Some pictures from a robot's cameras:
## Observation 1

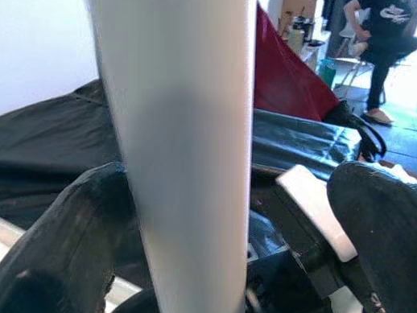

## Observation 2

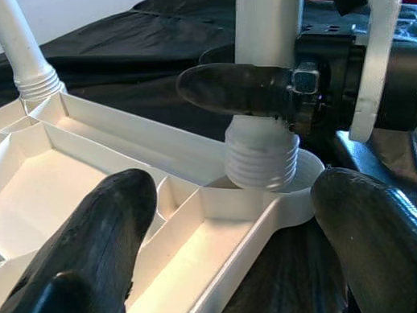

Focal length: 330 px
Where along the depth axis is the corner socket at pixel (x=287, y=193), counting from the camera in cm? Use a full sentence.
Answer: From where the picture was taken, the corner socket at pixel (x=287, y=193) is about 21.9 cm away.
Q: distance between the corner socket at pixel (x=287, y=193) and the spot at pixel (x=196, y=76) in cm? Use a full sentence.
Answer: The real-world distance between the corner socket at pixel (x=287, y=193) and the spot at pixel (x=196, y=76) is approximately 10.4 cm.
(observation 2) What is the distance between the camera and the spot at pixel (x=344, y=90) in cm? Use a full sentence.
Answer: The spot at pixel (x=344, y=90) sits 15.0 cm from the camera.
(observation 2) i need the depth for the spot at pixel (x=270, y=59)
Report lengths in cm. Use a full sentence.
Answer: In camera coordinates, the spot at pixel (x=270, y=59) has a depth of 16.4 cm.
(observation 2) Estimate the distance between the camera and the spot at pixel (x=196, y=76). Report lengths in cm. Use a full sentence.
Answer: The camera is separated from the spot at pixel (x=196, y=76) by 16.2 cm.
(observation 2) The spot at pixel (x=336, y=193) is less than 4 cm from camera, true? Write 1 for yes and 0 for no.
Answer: 0
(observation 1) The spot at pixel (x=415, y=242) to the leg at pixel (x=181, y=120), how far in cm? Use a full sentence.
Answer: The distance from the spot at pixel (x=415, y=242) to the leg at pixel (x=181, y=120) is 5.2 cm.
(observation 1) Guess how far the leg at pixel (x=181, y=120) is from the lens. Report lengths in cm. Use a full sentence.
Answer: The leg at pixel (x=181, y=120) has a depth from the camera of 6.3 cm.
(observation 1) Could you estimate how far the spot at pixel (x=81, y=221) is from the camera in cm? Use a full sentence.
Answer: Looking through the camera, the spot at pixel (x=81, y=221) is about 6.8 cm away.
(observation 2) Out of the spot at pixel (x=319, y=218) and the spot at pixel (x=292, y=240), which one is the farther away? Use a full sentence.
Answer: Comparing the spot at pixel (x=292, y=240) and the spot at pixel (x=319, y=218), the more distant object is the spot at pixel (x=292, y=240).
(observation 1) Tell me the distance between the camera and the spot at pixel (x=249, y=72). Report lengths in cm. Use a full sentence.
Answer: The distance from the camera to the spot at pixel (x=249, y=72) is 6.9 cm.
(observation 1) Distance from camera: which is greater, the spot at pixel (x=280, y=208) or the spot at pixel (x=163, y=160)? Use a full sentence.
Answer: Of the spot at pixel (x=280, y=208) and the spot at pixel (x=163, y=160), the one sitting further away is the spot at pixel (x=280, y=208).
